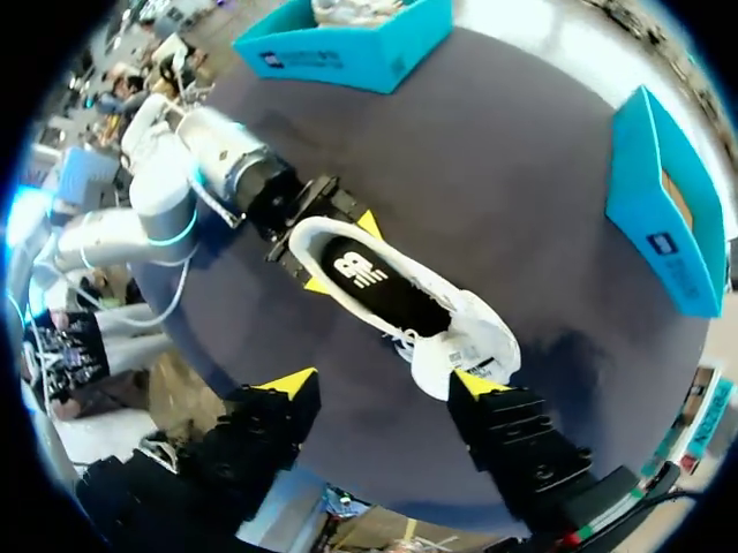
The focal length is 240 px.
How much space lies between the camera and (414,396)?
30.7 cm

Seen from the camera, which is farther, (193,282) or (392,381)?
(193,282)

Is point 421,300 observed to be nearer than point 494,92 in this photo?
Yes

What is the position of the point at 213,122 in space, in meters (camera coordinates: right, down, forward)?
(-0.246, -0.230, 0.224)

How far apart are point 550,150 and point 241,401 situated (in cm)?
45.8

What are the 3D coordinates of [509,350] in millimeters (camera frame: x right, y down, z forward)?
(131, 72, 227)

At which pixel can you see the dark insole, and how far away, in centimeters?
[371,278], 27.8 centimeters

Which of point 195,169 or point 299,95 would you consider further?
point 299,95

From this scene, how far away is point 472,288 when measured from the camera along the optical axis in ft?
0.980

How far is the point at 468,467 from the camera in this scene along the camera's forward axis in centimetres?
29.1

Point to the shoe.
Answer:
(461, 328)

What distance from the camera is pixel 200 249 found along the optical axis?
1.211 ft

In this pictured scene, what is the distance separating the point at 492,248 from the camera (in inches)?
11.62

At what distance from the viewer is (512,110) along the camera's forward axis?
288 millimetres

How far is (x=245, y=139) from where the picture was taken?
0.235 meters

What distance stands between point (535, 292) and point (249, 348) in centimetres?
44.3

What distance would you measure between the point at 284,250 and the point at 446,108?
0.326m

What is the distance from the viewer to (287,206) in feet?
0.812

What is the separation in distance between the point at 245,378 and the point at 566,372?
20.63 inches
